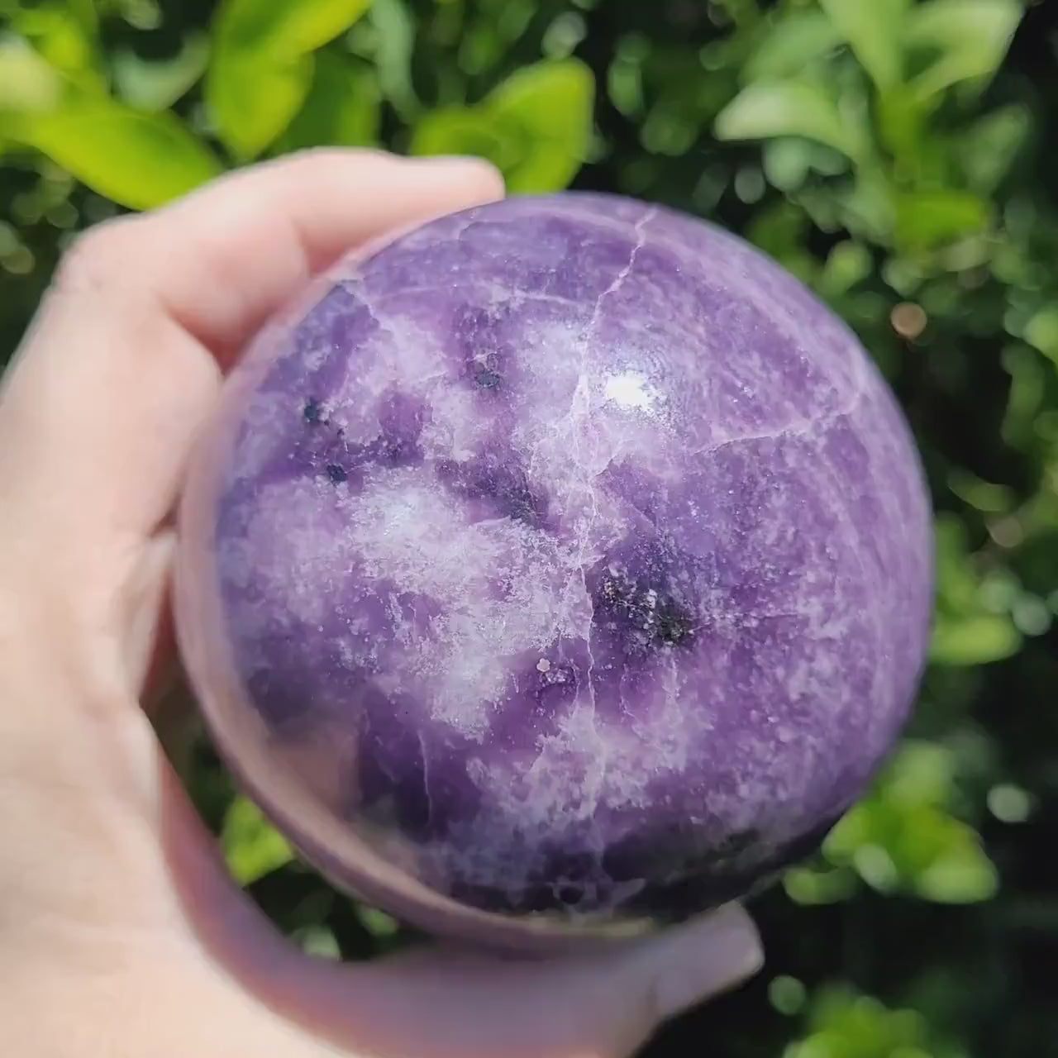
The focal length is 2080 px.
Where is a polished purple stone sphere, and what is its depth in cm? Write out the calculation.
Location: (554, 569)
Opposite edges: (193, 680), (913, 453)
Size in pixels = √((913 - 193)² + (680 - 453)²) = 755 px
Actual size ≈ 9.1 cm
Distance = focal length · actual size / size in pixels = 2080 · 9.1 / 755 = 25.1 cm
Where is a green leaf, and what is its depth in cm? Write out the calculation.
Location: (521, 127)
Opposite edges: (412, 148), (592, 112)
Size in pixels = √((592 - 412)² + (148 - 112)²) = 184 px
Actual size ≈ 2.8 cm
Distance = focal length · actual size / size in pixels = 2080 · 2.8 / 184 = 31.7 cm
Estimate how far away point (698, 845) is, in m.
0.250
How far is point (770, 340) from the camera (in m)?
0.260
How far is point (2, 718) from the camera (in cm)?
28.3
